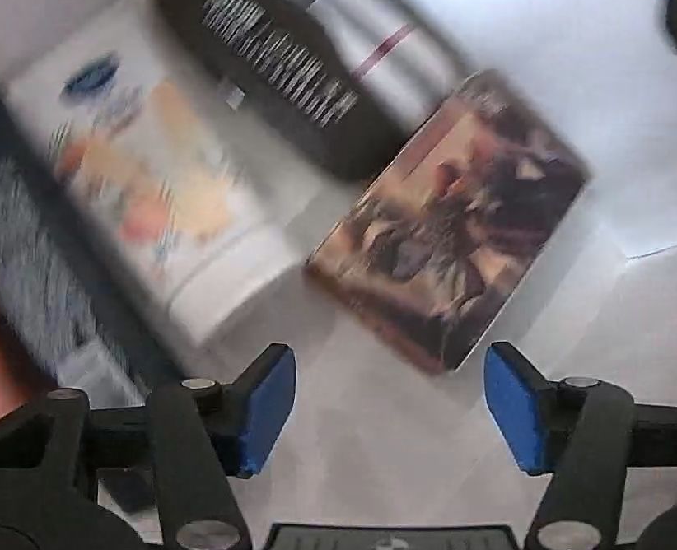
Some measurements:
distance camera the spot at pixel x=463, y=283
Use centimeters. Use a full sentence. Looking through the camera, the spot at pixel x=463, y=283 is about 17.3cm away.
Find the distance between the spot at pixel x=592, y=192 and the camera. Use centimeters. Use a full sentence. The distance between the lens and the spot at pixel x=592, y=192 is 20.7cm.
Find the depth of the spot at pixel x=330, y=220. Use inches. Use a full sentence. Relative to the camera, the spot at pixel x=330, y=220 sits at a depth of 7.6in.
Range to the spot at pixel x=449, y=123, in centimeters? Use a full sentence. From the viewpoint of this photo, the spot at pixel x=449, y=123 is 17.9cm away.
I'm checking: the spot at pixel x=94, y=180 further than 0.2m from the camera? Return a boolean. false
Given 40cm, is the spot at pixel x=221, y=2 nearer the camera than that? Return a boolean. true
